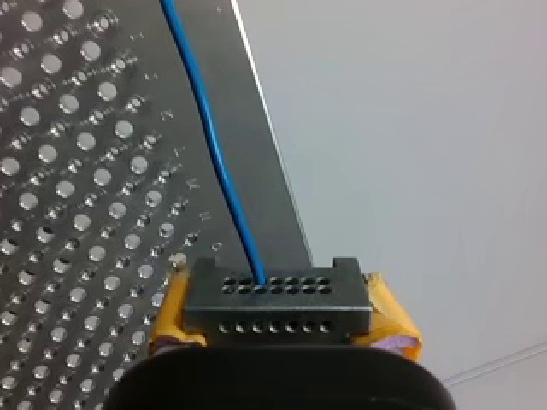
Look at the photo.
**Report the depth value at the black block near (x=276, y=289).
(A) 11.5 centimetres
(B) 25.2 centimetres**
(A) 11.5 centimetres

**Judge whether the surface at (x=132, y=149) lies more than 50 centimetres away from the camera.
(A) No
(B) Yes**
(A) No

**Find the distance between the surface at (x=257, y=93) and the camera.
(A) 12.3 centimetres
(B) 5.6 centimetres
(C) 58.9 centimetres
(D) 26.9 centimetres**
(D) 26.9 centimetres

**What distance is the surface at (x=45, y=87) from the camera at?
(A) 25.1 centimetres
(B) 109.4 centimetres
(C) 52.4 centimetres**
(A) 25.1 centimetres

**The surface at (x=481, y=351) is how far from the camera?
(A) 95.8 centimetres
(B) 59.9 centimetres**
(A) 95.8 centimetres

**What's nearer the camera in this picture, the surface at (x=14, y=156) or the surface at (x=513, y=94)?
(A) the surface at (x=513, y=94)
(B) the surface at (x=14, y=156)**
(B) the surface at (x=14, y=156)

